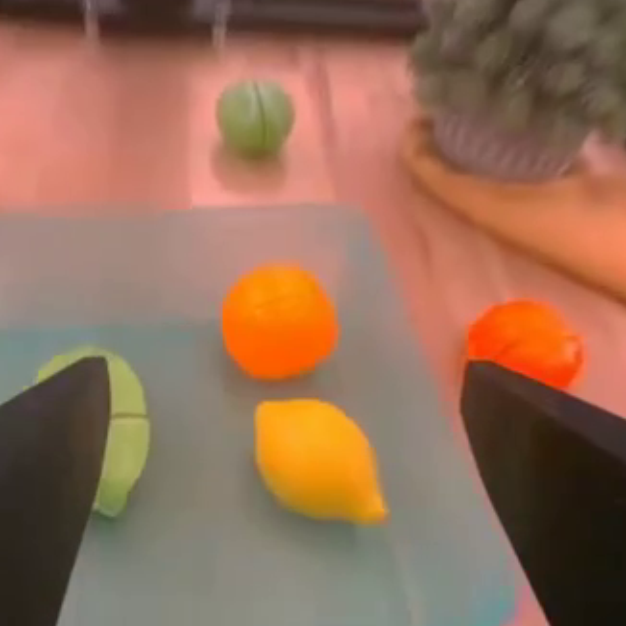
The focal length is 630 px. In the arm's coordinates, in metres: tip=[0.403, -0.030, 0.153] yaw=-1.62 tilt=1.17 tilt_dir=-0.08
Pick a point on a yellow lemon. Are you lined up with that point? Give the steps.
Yellow lemon: pixel (313, 452)
Going straight down, the gripper lands: below the image
Gap right in the image ≈ 0.033 m
Gap up in the image ≈ 0.064 m
Image right, in the arm's axes = (cos(yaw), sin(yaw)) = (cos(-1.62), sin(-1.62)) = (-0.049, -0.999)
Image up, in the arm's axes = (-sin(yaw), cos(yaw)) = (0.999, -0.049)
Move = gap right × image right + gap up × image up = 0.033 × (-0.049, -0.999) + 0.064 × (0.999, -0.049) = (0.062, -0.036) m
New position = tip + move = (0.403, -0.030) + (0.062, -0.036) = (0.465, -0.066) m
Distance to move = √(0.062² + (-0.036)²) = 0.072 m
Lined up (within 0.02 m)? 0.072 ≥ 0.02, so no
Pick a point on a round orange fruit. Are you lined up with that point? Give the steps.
Round orange fruit: pixel (281, 321)
Going straight down, the gripper lands: below the image
Gap right in the image ≈ 0.024 m
Gap up in the image ≈ 0.125 m
Image right, in the arm's axes = (cos(yaw), sin(yaw)) = (cos(-1.62), sin(-1.62)) = (-0.049, -0.999)
Image up, in the arm's axes = (-sin(yaw), cos(yaw)) = (0.999, -0.049)
Move = gap right × image right + gap up × image up = 0.024 × (-0.049, -0.999) + 0.125 × (0.999, -0.049) = (0.124, -0.030) m
New position = tip + move = (0.403, -0.030) + (0.124, -0.030) = (0.527, -0.060) m
Distance to move = √(0.124² + (-0.030)²) = 0.128 m
Lined up (within 0.02 m)? 0.128 ≥ 0.02, so no
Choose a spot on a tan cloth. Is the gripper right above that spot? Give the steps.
Tan cloth: pixel (609, 225)
Going straight down, the gripper lands: below the image
Gap right in the image ≈ 0.227 m
Gap up in the image ≈ 0.228 m
Image right, in the arm's axes = (cos(yaw), sin(yaw)) = (cos(-1.62), sin(-1.62)) = (-0.049, -0.999)
Image up, in the arm's axes = (-sin(yaw), cos(yaw)) = (0.999, -0.049)
Move = gap right × image right + gap up × image up = 0.227 × (-0.049, -0.999) + 0.228 × (0.999, -0.049) = (0.217, -0.238) m
New position = tip + move = (0.403, -0.030) + (0.217, -0.238) = (0.620, -0.268) m
Distance to move = √(0.217² + (-0.238)²) = 0.322 m
Lined up (within 0.02 m)? 0.322 ≥ 0.02, so no
